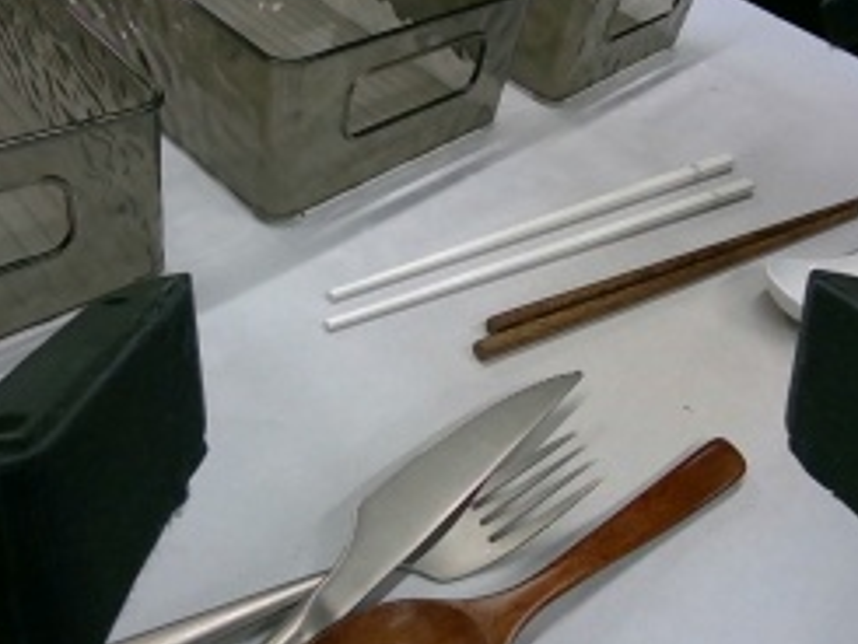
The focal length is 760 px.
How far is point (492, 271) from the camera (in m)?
0.316
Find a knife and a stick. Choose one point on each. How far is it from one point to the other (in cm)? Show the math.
Knife: pixel (418, 495), depth ≈ 23.0 cm
Stick: pixel (709, 166), depth ≈ 40.3 cm
Gap in the image plane ≈ 19.3 cm
Depth gap = 40.3 − 23.0 = 17.3 cm
Straight-line distance = √(gap in the image plane² + depth gap²) = √(19.3² + 17.3²) = 25.9 cm
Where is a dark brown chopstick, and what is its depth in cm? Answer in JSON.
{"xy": [548, 316], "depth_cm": 30.1}
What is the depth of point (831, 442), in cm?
8.9
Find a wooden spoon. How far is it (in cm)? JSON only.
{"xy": [407, 638], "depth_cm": 19.2}
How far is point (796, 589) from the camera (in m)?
0.239
